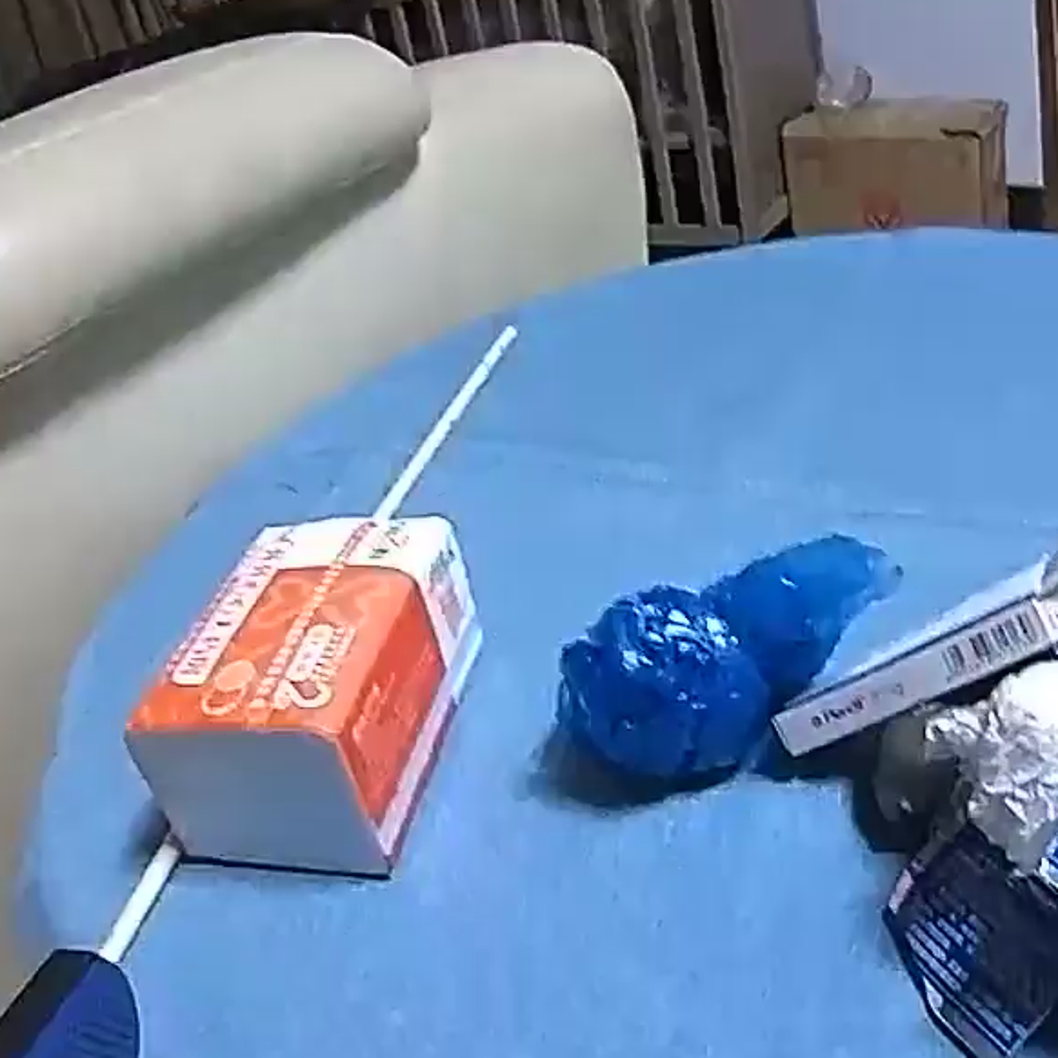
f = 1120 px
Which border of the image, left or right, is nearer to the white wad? right
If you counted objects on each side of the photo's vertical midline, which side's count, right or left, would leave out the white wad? left
